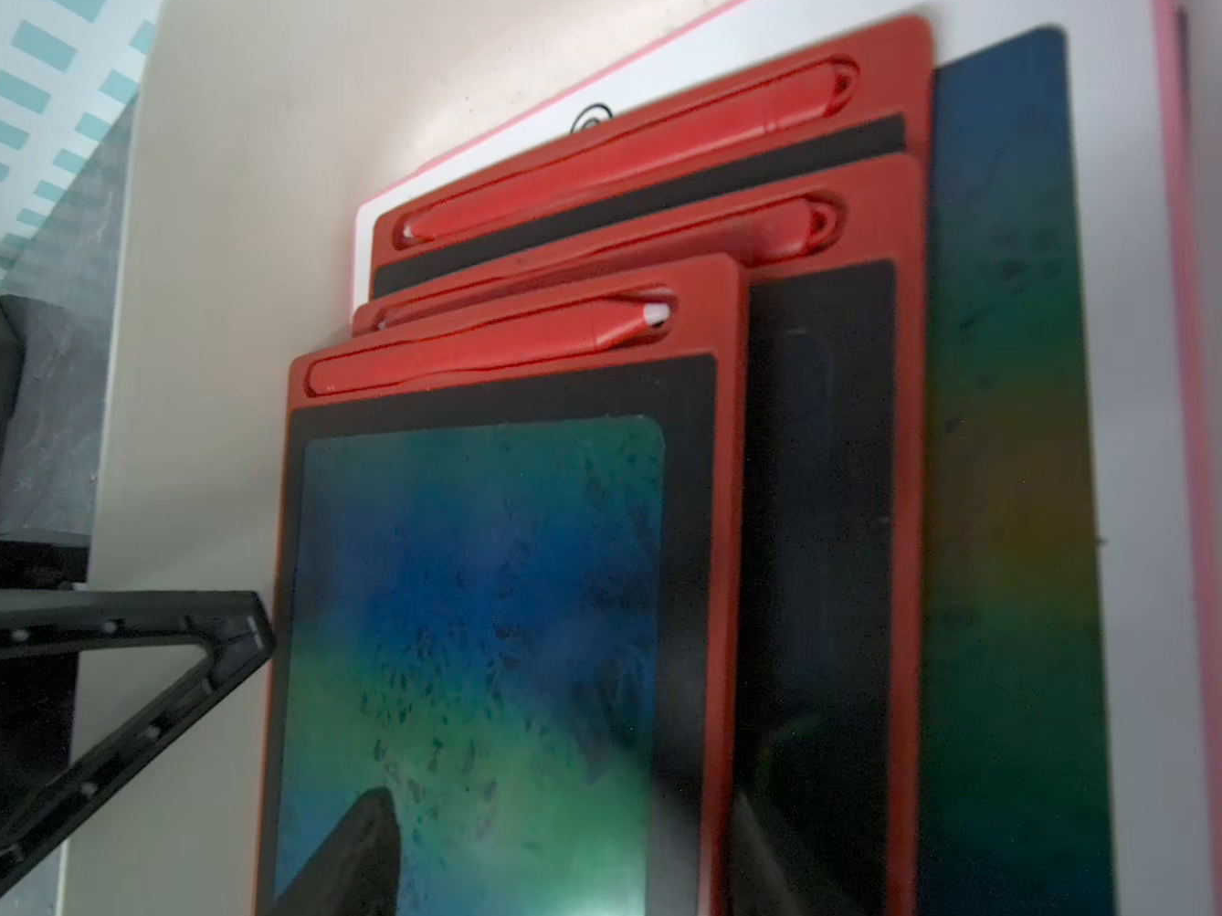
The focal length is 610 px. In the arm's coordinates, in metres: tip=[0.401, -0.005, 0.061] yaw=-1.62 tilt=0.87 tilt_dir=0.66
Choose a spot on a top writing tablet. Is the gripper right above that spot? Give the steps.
Top writing tablet: pixel (479, 640)
Going straight down, the gripper lands at: (618, 814)
Error right in the image ≈ -0.035 m
Error up in the image ≈ 0.025 m
Image right, in the arm's axes = (cos(yaw), sin(yaw)) = (cos(-1.62), sin(-1.62)) = (-0.049, -0.999)
Image up, in the arm's axes = (-sin(yaw), cos(yaw)) = (0.999, -0.049)
Move = error right * image right + error up * image up = -0.035 * (-0.049, -0.999) + 0.025 * (0.999, -0.049) = (0.027, 0.034) m
New position = tip + move = (0.401, -0.005) + (0.027, 0.034) = (0.428, 0.029) m
Length of the move = sqrt(0.027^2 + 0.034^2) = 0.043 m
Lined up (within 0.02 m)? 0.043 >= 0.02, so no
